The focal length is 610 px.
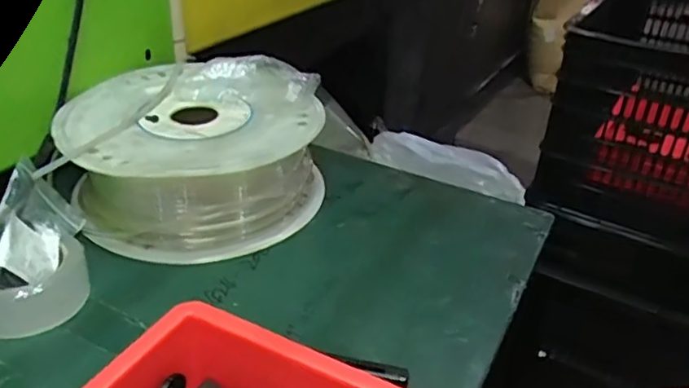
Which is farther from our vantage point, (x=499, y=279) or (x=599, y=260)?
(x=599, y=260)

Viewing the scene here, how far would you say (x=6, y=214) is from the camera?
56.5cm

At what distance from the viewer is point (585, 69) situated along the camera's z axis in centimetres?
87.4

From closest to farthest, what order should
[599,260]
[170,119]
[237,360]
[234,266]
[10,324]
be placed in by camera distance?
1. [237,360]
2. [10,324]
3. [234,266]
4. [170,119]
5. [599,260]

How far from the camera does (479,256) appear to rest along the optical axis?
0.678m

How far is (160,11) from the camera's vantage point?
0.845m

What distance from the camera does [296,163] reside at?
0.794 meters

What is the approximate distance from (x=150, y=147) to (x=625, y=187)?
0.714 metres

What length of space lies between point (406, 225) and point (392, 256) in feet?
0.205

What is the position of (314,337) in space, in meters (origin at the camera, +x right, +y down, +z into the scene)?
(-0.028, 0.135, 0.577)

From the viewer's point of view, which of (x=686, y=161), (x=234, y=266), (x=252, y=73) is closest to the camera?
(x=234, y=266)

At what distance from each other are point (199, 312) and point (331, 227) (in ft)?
0.869

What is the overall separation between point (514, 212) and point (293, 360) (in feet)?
1.321

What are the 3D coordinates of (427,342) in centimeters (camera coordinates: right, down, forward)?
(7.6, 13.7, 56.6)

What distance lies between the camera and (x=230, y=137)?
2.242ft

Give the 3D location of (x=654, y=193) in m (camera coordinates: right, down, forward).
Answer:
(0.472, -0.001, 0.931)

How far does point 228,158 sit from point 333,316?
19.8cm

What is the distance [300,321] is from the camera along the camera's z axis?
0.589 m

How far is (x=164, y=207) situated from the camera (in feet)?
2.196

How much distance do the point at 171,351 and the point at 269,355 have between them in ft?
0.260

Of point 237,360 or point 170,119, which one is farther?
point 170,119

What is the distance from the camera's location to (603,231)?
0.967 metres
